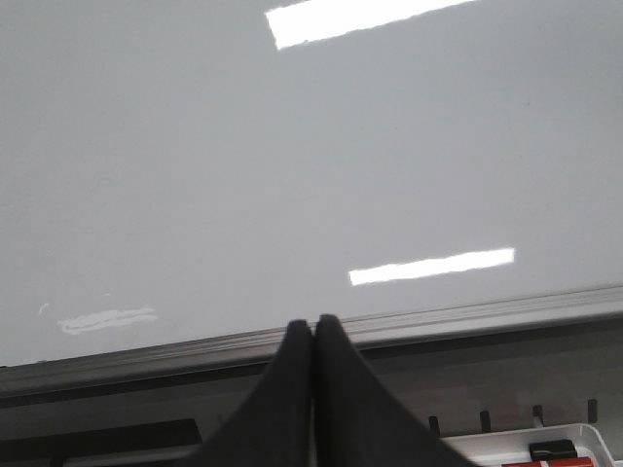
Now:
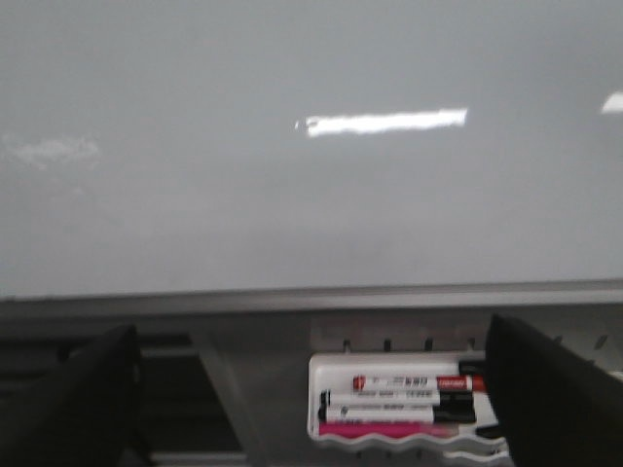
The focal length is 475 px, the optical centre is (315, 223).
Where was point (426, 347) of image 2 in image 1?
[484, 427]
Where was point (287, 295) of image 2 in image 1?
hidden
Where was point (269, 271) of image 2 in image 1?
[277, 312]
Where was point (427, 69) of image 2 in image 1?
[420, 85]
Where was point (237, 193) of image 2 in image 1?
[240, 228]
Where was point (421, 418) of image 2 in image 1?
out of view
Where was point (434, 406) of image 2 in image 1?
out of view
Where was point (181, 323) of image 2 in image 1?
[183, 395]
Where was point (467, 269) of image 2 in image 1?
[504, 286]
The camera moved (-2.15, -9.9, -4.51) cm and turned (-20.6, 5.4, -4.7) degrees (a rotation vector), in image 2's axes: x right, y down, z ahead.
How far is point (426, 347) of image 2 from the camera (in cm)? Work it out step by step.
In image 1: (484, 427)
Lens distortion: small
Without the rotation = (484, 427) rotated by (20.6, -5.4, 4.7) degrees = (414, 252)
Shift in y = 252 - 347 = -95 px
Pixels from centre = 252 - 223 = 29 px
Depth = (focal length * move down - pixels from centre * move ahead) / shift = (475 * (-9.9) - 29 * (-4.51)) / (-95) = (-4702.5 - (-130.79)) / (-95) = -4571.71 / (-95) = 48.1 cm
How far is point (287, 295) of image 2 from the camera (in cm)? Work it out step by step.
In image 1: hidden, so can't triangulate
Estimated depth ~ 37.2 cm
